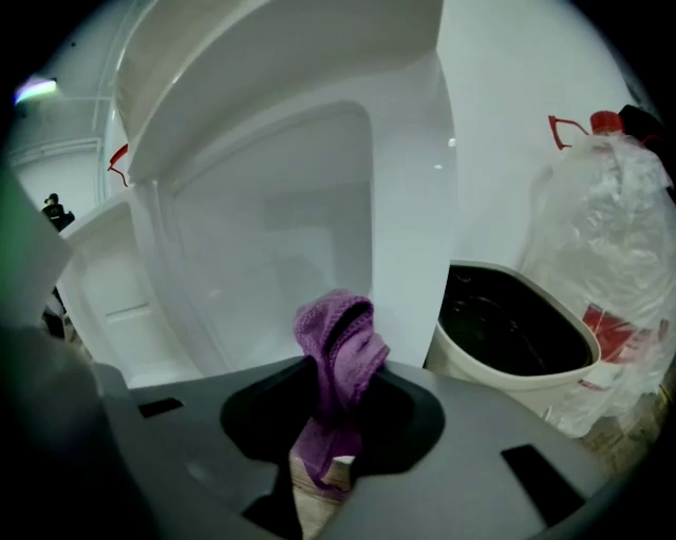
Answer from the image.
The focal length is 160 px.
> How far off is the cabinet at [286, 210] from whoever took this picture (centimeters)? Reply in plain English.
Looking through the camera, the cabinet at [286, 210] is about 24.8cm away.
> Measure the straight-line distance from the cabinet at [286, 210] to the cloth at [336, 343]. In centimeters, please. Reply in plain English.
The distance from the cabinet at [286, 210] to the cloth at [336, 343] is 23.2cm.
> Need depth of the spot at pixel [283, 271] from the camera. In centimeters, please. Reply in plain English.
The spot at pixel [283, 271] lies at roughly 29.4cm from the camera.
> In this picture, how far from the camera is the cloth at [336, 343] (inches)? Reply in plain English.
From the lens, the cloth at [336, 343] is about 3.4in away.
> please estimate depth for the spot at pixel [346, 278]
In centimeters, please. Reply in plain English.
In this image, the depth of the spot at pixel [346, 278] is roughly 26.9cm.
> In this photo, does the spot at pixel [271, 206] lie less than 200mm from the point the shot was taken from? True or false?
False
